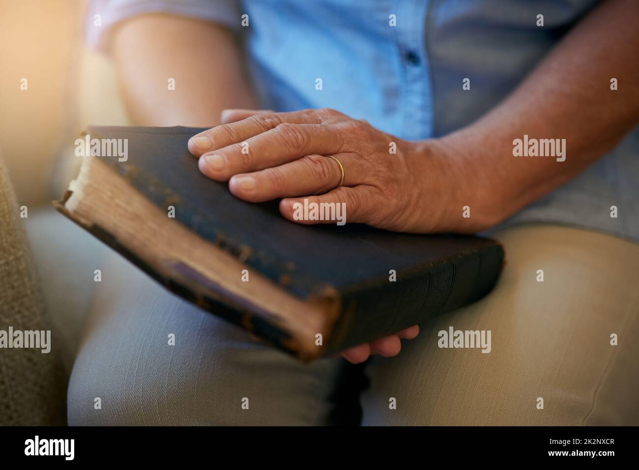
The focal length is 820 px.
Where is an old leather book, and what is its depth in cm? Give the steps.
Pixel: (265, 248)
Opposite edges: (70, 184), (485, 293)
Size in the image = √((485 − 70)² + (293 − 184)²) = 429 px
Actual size ≈ 23.0 cm
Distance from the camera = focal length × actual size ÷ size in the image = 820 × 23.0 ÷ 429 = 44.0 cm
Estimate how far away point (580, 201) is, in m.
0.62
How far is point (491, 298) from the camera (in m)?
0.56
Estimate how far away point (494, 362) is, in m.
0.52
